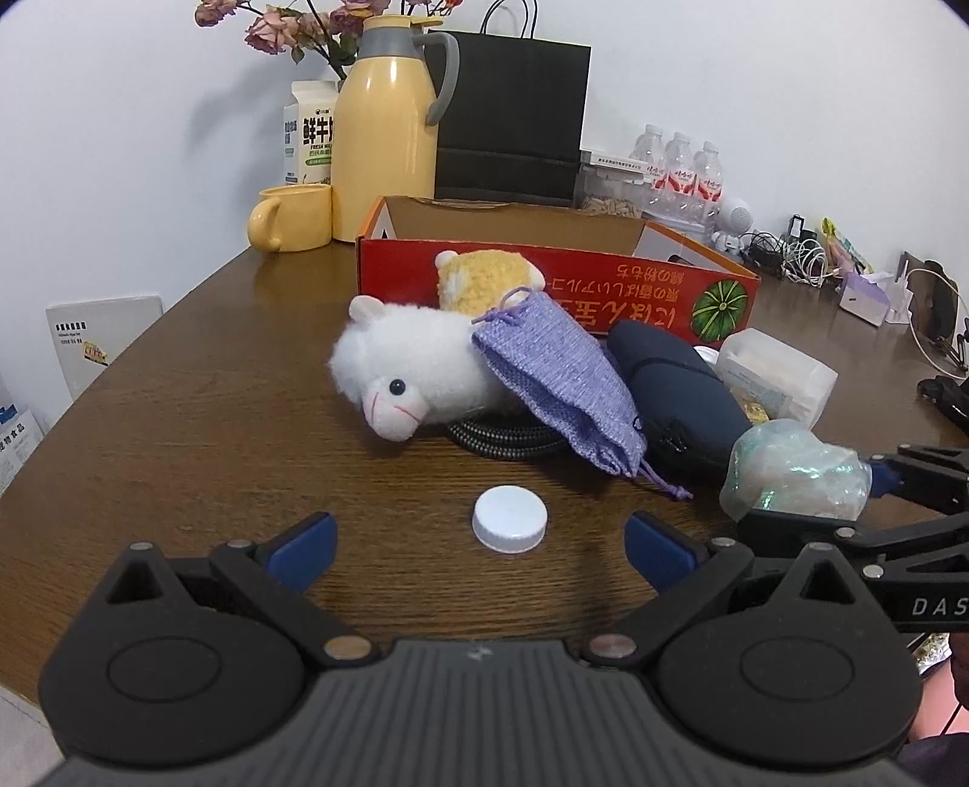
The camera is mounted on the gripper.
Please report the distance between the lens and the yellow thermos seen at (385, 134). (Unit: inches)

18.1 inches

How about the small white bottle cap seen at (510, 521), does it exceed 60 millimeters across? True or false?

false

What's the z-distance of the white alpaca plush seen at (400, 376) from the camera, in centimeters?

18.7 centimeters

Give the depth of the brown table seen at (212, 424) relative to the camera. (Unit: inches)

8.5 inches

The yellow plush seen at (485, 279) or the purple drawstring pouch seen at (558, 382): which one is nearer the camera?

the purple drawstring pouch

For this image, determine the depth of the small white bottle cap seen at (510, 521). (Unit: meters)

0.170 meters

